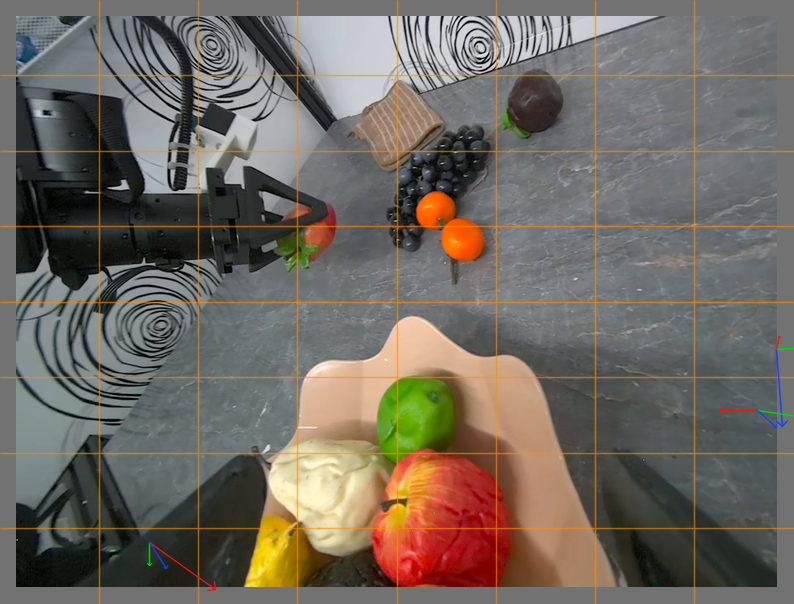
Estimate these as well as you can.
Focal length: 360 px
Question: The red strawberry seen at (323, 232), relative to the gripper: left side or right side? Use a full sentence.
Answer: With respect to the fingers, the red strawberry seen at (323, 232) is located on the left.

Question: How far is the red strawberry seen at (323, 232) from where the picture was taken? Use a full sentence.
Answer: In this image, the depth of the red strawberry seen at (323, 232) is roughly 37.8 cm.

